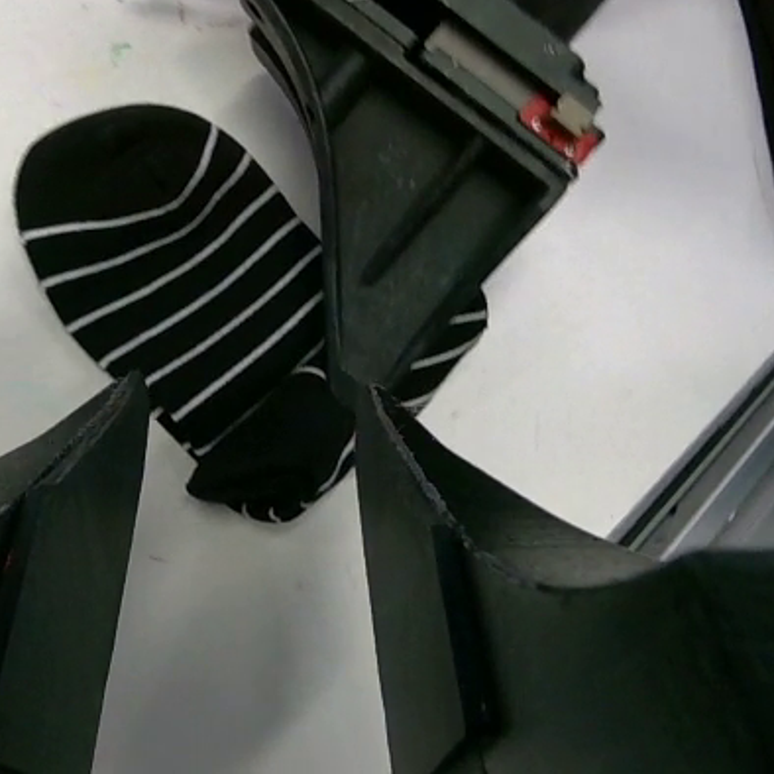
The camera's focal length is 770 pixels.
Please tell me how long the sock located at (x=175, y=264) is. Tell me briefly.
The span of the sock located at (x=175, y=264) along its longest direction is 4.9 inches.
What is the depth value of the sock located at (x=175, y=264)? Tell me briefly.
From the lens, the sock located at (x=175, y=264) is about 8.6 inches away.
